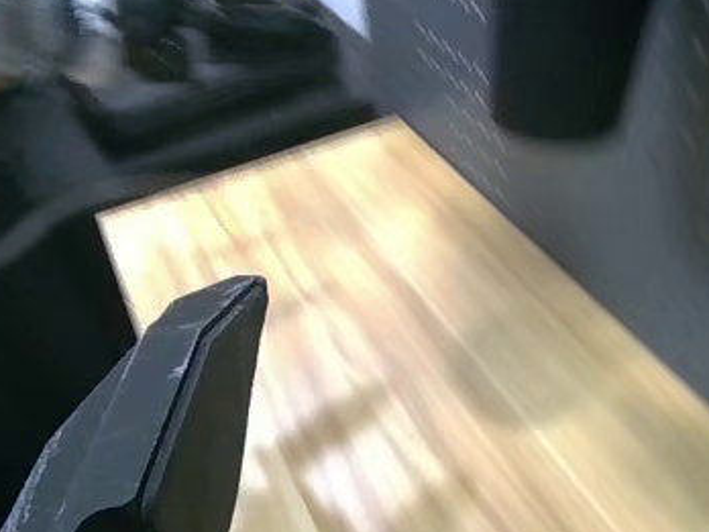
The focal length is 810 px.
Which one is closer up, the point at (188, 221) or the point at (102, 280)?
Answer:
The point at (188, 221)
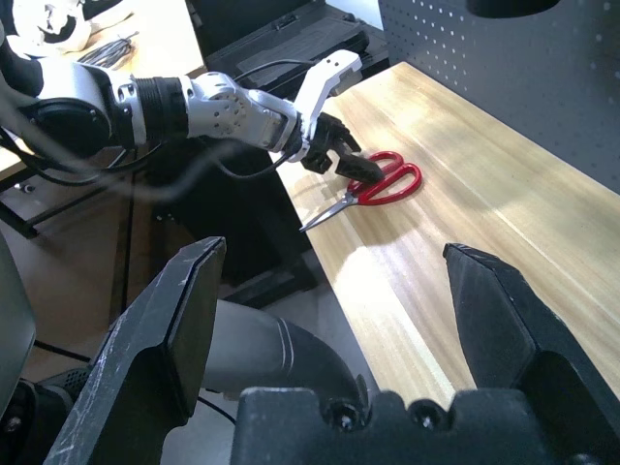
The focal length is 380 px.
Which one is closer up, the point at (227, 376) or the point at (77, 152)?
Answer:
The point at (77, 152)
